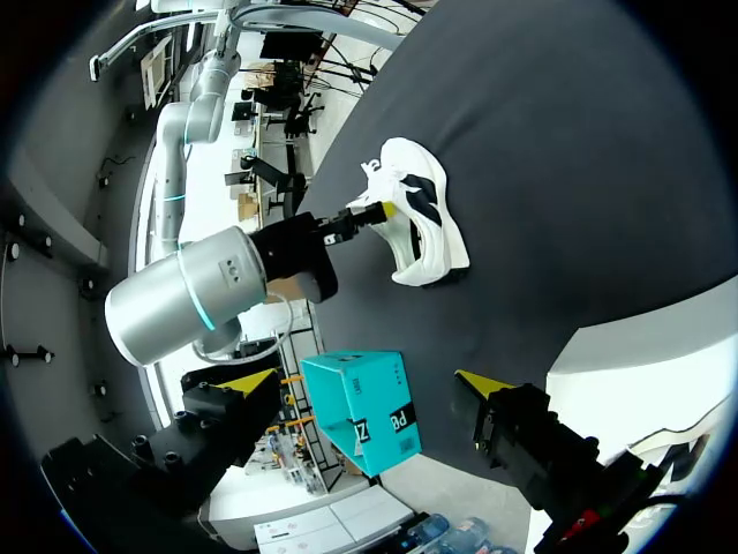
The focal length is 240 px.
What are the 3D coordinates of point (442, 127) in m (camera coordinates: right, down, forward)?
(0.134, -0.275, 0.353)

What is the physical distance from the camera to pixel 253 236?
0.252 meters

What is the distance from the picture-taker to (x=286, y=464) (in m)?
2.612

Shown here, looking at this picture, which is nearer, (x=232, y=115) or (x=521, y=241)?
(x=521, y=241)

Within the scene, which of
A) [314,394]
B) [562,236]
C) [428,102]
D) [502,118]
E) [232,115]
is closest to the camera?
[562,236]

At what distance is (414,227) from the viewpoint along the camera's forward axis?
40.9cm

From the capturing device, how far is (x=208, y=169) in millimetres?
3040

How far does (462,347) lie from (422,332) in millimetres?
106

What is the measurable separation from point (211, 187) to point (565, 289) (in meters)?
4.145

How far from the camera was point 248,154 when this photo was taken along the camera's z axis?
3217 mm

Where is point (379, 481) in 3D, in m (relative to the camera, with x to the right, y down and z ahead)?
(0.187, 2.765, 2.551)

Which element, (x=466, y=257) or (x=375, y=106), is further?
(x=375, y=106)

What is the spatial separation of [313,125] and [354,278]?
3320 millimetres

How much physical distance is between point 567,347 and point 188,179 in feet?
14.419

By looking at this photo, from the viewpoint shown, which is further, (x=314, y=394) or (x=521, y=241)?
(x=314, y=394)

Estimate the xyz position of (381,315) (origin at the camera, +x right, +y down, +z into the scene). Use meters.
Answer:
(0.037, 0.083, 0.610)

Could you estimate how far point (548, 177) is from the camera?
0.735ft

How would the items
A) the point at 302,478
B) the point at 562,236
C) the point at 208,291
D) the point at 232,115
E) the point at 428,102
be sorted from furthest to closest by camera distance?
the point at 232,115 → the point at 302,478 → the point at 428,102 → the point at 562,236 → the point at 208,291

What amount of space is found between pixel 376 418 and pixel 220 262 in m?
0.451

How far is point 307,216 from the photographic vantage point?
10.98 inches

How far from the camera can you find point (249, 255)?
22.3 cm

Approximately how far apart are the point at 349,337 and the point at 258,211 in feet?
9.206

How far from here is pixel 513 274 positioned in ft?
0.974
